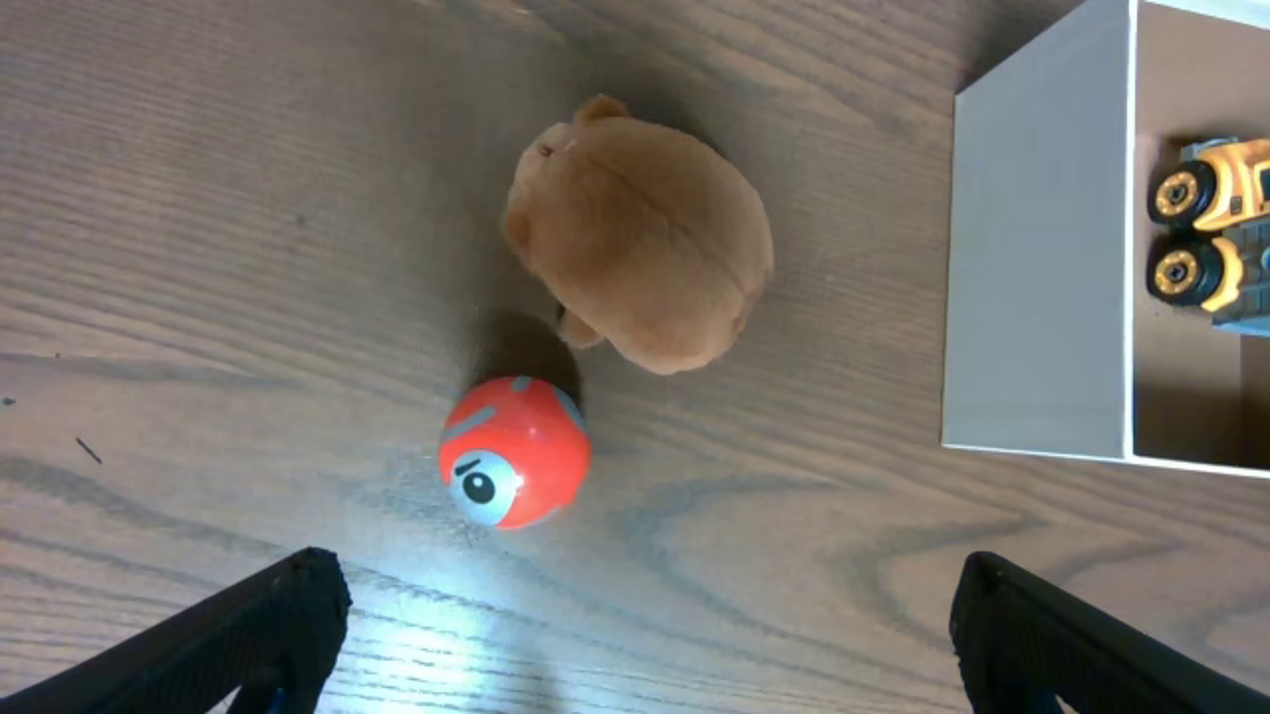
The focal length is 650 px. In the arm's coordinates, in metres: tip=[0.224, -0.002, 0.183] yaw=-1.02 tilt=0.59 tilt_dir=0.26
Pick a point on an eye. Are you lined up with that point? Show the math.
Eye: at (483, 484)
Where the gripper would land: (561, 490)
Offset right in the picture ≈ -0.028 m
Offset up in the picture ≈ 0.002 m
Picture right, in the arm's axes = (cos(yaw), sin(yaw)) = (cos(-1.02), sin(-1.02)) = (0.523, -0.852)
Picture up, in the arm's axes = (-sin(yaw), cos(yaw)) = (0.852, 0.523)
Move = offset right × picture right + offset up × picture up = -0.028 × (0.523, -0.852) + 0.002 × (0.852, 0.523) = (-0.013, 0.025) m
New position = tip + move = (0.224, -0.002) + (-0.013, 0.025) = (0.211, 0.023) m
Length of the move = √((-0.013)² + 0.025²) = 0.028 m
Lined up (within 0.02 m)? 0.028 ≥ 0.02, so no
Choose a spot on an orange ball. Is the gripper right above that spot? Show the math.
Orange ball: at (512, 457)
Where the gripper would land: (561, 490)
Offset right in the picture ≈ -0.018 m
Offset up in the picture ≈ 0.012 m
Picture right, in the arm's axes = (cos(yaw), sin(yaw)) = (cos(-1.02), sin(-1.02)) = (0.523, -0.852)
Picture up, in the arm's axes = (-sin(yaw), cos(yaw)) = (0.852, 0.523)
Move = offset right × picture right + offset up × picture up = -0.018 × (0.523, -0.852) + 0.012 × (0.852, 0.523) = (0.001, 0.022) m
New position = tip + move = (0.224, -0.002) + (0.001, 0.022) = (0.225, 0.020) m
Length of the move = √(0.001² + 0.022²) = 0.022 m
Lined up (within 0.02 m)? 0.022 ≥ 0.02, so no
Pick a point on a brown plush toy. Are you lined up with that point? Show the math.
Brown plush toy: at (637, 219)
Where the gripper would land: (561, 490)
Offset right in the picture ≈ 0.022 m
Offset up in the picture ≈ 0.095 m
Picture right, in the arm's axes = (cos(yaw), sin(yaw)) = (cos(-1.02), sin(-1.02)) = (0.523, -0.852)
Picture up, in the arm's axes = (-sin(yaw), cos(yaw)) = (0.852, 0.523)
Move = offset right × picture right + offset up × picture up = 0.022 × (0.523, -0.852) + 0.095 × (0.852, 0.523) = (0.092, 0.031) m
New position = tip + move = (0.224, -0.002) + (0.092, 0.031) = (0.316, 0.029) m
Length of the move = √(0.092² + 0.031²) = 0.097 m
Lined up (within 0.02 m)? 0.097 ≥ 0.02, so no
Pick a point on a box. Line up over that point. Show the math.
Box: at (1100, 375)
Where the gripper would land: (561, 490)
Offset right in the picture ≈ 0.187 m
Offset up in the picture ≈ 0.044 m
Picture right, in the arm's axes = (cos(yaw), sin(yaw)) = (cos(-1.02), sin(-1.02)) = (0.523, -0.852)
Picture up, in the arm's axes = (-sin(yaw), cos(yaw)) = (0.852, 0.523)
Move = offset right × picture right + offset up × picture up = 0.187 × (0.523, -0.852) + 0.044 × (0.852, 0.523) = (0.135, -0.136) m
New position = tip + move = (0.224, -0.002) + (0.135, -0.136) = (0.359, -0.138) m
Length of the move = √(0.135² + (-0.136)²) = 0.192 m
Lined up to begin with (within 0.02 m)? 0.192 ≥ 0.02, so no
